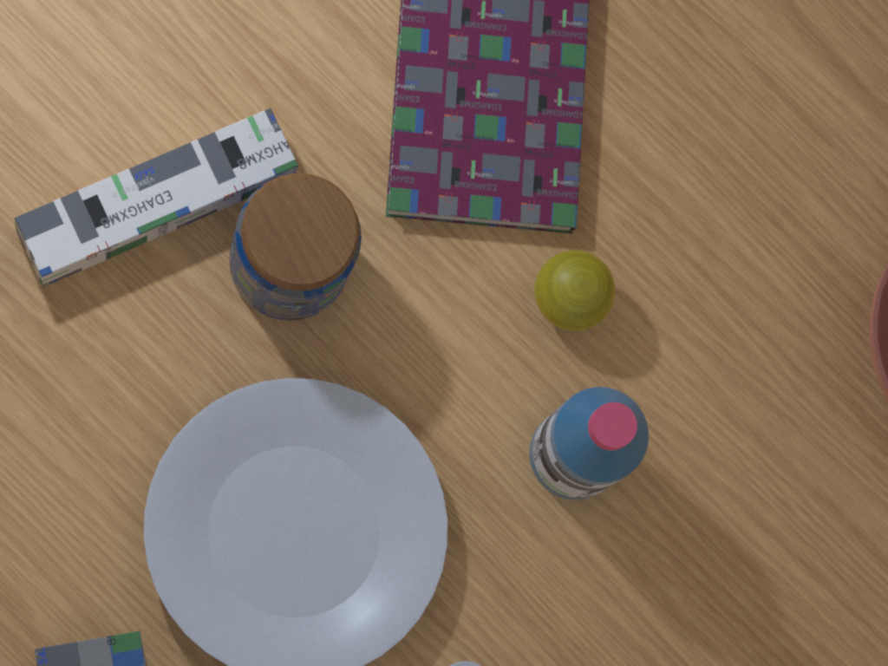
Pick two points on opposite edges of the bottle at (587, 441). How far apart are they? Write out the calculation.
Actual size: about 6.3 cm
Endpoints: (560, 406), (617, 481)
Size in pixels = sqrt((617 - 560)^2 + (481 - 406)^2) = 94 px
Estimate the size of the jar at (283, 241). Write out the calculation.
Actual size: about 8.3 cm
Endpoints: (237, 219), (349, 273)
Size in pixels = sqrt((349 - 237)^2 + (273 - 219)^2) = 124 px
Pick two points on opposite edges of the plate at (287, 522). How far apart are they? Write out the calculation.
Actual size: about 20.7 cm
Endpoints: (144, 522), (447, 522)
Size in pixels = 447 - 144 = 303 px
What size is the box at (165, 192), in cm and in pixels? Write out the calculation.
Actual size: about 19.4 cm
Endpoints: (27, 253), (285, 140)
Size in pixels = sqrt((285 - 27)^2 + (253 - 140)^2) = 282 px
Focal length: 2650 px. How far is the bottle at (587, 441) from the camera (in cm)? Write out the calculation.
Distance = focal length * actual size / size in pixels = 2650 * 6.3 / 94 = 177.6 cm
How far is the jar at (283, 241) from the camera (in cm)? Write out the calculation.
Distance = focal length * actual size / size in pixels = 2650 * 8.3 / 124 = 177.4 cm
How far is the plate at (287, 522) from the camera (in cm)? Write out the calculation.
Distance = focal length * actual size / size in pixels = 2650 * 20.7 / 303 = 181.0 cm
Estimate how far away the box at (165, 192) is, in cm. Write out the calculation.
Distance = focal length * actual size / size in pixels = 2650 * 19.4 / 282 = 182.3 cm
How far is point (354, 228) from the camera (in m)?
1.76
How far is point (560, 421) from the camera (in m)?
1.76
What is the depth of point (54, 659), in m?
1.72
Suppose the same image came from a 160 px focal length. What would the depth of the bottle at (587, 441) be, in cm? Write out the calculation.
Distance = focal length * actual size / size in pixels = 160 * 6.3 / 94 = 10.7 cm
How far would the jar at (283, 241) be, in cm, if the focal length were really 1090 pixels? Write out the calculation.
Distance = focal length * actual size / size in pixels = 1090 * 8.3 / 124 = 73.0 cm
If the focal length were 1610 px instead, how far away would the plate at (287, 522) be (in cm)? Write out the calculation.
Distance = focal length * actual size / size in pixels = 1610 * 20.7 / 303 = 110.0 cm
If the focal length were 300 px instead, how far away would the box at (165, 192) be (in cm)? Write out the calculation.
Distance = focal length * actual size / size in pixels = 300 * 19.4 / 282 = 20.6 cm
